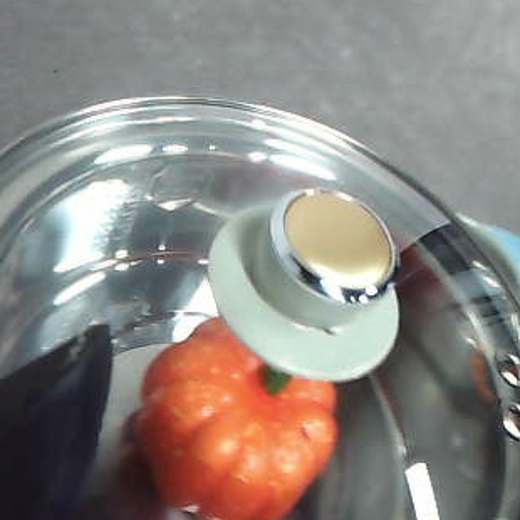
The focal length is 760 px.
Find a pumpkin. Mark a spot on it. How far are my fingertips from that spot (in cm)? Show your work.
Where the fingertips would meet: at (320, 345), depth ≈ 13.3 cm
Pumpkin: at (234, 435), depth ≈ 28.5 cm
Ahead = object depth - fingertip depth = 28.5 - 13.3 = 15.2 cm
Right of the fingertips ≈ -3.3 cm
Down from the fingertips ≈ 6.4 cm
Distance = √(ahead² + right² + down²) = √(15.2² + (-3.3)² + 6.4²) = 16.8 cm
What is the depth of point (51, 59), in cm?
52.3
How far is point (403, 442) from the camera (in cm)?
36.7
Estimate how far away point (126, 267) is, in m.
0.33
